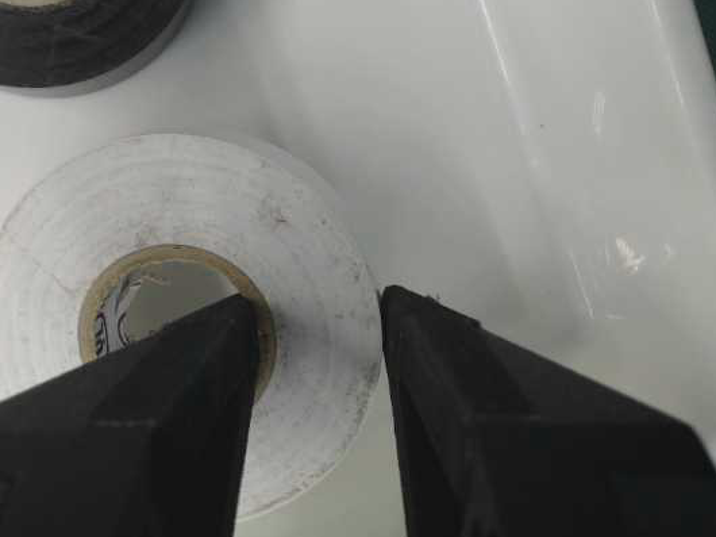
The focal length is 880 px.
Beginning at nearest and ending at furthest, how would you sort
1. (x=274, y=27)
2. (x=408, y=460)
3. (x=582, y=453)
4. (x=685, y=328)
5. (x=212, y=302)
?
(x=582, y=453) < (x=408, y=460) < (x=212, y=302) < (x=685, y=328) < (x=274, y=27)

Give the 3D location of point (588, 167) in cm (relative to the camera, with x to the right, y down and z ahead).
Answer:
(4.8, -2.1, 18.6)

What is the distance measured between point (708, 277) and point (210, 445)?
9.8 centimetres

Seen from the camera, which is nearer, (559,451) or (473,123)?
(559,451)

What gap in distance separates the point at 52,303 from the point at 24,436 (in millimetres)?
65

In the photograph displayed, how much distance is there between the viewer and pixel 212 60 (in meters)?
0.19

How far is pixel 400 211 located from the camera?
0.659 feet

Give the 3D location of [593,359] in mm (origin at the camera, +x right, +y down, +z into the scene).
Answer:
(54, 21, 202)

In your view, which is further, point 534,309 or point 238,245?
point 534,309

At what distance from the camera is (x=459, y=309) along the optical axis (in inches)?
8.05

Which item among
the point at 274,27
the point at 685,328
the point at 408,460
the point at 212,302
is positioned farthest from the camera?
the point at 274,27

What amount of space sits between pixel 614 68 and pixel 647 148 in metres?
0.02

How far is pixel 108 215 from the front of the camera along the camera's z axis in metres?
0.14

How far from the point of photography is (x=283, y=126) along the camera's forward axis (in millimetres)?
196

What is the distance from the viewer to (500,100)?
0.20 metres

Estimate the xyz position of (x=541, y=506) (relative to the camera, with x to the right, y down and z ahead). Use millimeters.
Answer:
(16, 21, 78)

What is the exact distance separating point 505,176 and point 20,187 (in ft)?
0.36

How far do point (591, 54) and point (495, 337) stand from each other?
0.07 meters

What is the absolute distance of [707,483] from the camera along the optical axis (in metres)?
0.08

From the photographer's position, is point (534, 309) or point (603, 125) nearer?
point (603, 125)

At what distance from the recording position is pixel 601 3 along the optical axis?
164 millimetres

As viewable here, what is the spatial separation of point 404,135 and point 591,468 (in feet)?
0.42

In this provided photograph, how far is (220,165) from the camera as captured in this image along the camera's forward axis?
0.463ft
